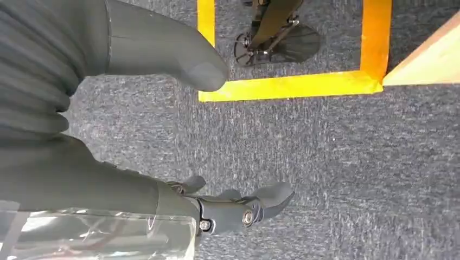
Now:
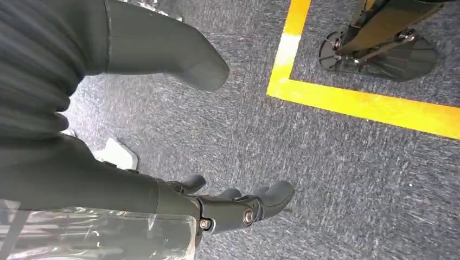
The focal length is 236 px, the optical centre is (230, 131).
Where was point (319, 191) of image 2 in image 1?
[269, 170]
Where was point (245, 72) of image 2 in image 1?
[173, 86]
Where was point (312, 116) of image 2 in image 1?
[244, 108]
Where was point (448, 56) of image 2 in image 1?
[326, 35]
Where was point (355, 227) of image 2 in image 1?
[306, 190]
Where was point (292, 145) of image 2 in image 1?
[235, 139]
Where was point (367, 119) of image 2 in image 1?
[288, 98]
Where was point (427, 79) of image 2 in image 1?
[318, 56]
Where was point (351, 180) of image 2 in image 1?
[291, 151]
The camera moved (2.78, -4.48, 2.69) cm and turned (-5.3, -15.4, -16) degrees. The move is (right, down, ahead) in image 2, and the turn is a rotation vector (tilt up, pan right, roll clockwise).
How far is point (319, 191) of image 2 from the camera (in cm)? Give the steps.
Match in image 1: (269, 170)
Lens distortion: small
With the camera's turn undone = (269, 170) rotated by (5.3, 15.4, 16) degrees = (327, 169)
Parallax in y = 169 - 191 = -22 px
Pixels from centre = 169 - 131 = 38 px
Depth = (focal length * move down - pixels from centre * move ahead) / parallax = (236 * (-4.48) - 38 * 2.69) / (-22) = (-1057.28 - 102.22) / (-22) = -1159.5 / (-22) = 52.7 cm
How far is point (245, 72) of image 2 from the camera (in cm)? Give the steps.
Match in image 1: (173, 86)
Lens distortion: small
With the camera's turn undone = (173, 86) rotated by (5.3, 15.4, 16) degrees = (254, 59)
Parallax in y = 59 - 72 = -13 px
Pixels from centre = 59 - 131 = -72 px
Depth = (focal length * move down - pixels from centre * move ahead) / parallax = (236 * (-4.48) - (-72) * 2.69) / (-13) = (-1057.28 - (-193.68)) / (-13) = -863.6 / (-13) = 66.4 cm
